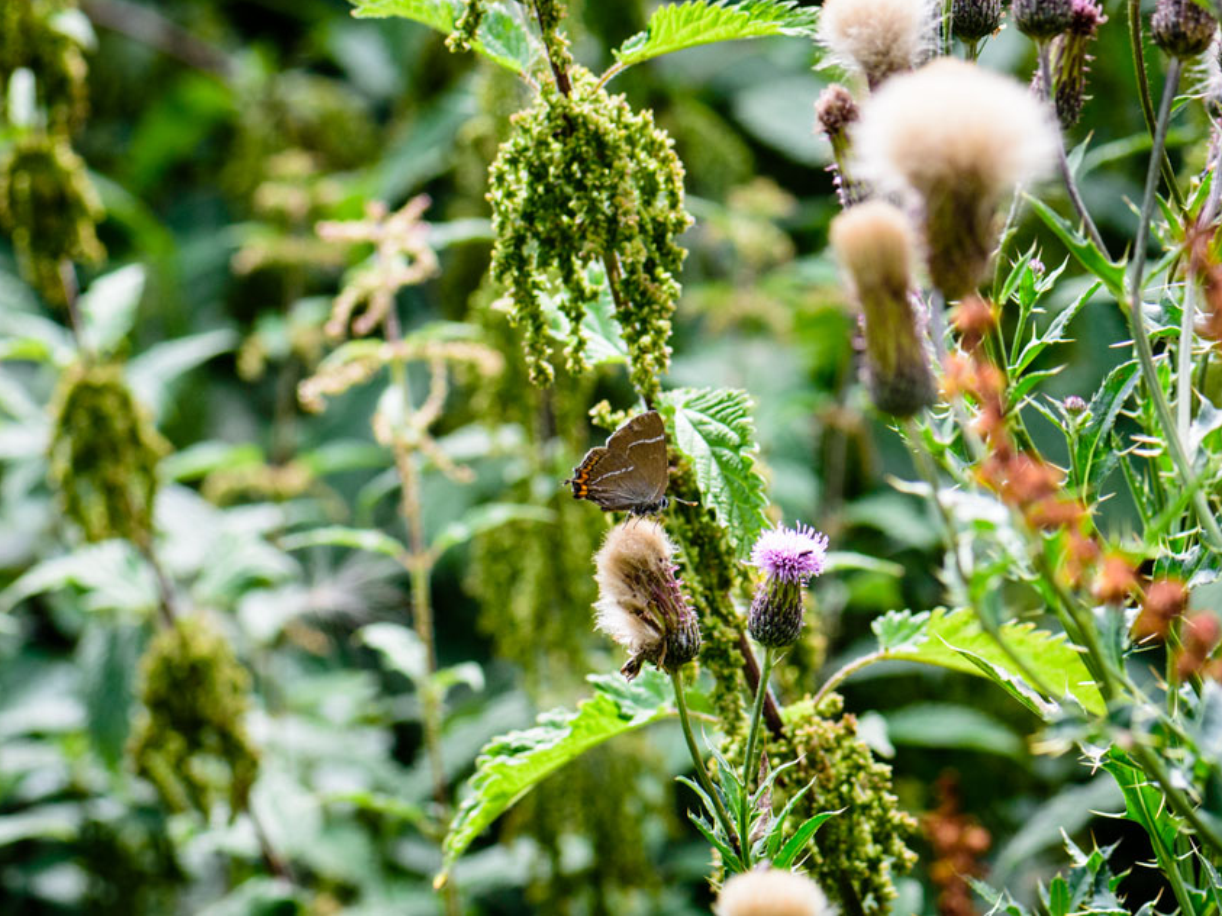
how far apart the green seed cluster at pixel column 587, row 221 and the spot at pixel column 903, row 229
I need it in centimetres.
7.7 cm
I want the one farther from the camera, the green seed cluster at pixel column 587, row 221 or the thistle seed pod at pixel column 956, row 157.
the green seed cluster
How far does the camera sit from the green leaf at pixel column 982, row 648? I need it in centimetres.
30.3 cm
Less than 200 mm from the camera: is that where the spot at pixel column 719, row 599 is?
no
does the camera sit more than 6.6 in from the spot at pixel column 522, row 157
yes
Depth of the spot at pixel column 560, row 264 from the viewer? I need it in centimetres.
30.4 cm
